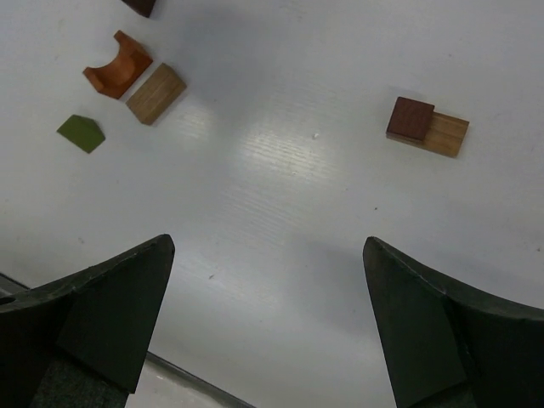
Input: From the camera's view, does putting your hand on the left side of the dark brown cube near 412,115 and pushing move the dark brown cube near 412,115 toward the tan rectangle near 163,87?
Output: no
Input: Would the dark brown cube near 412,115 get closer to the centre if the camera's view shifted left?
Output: no
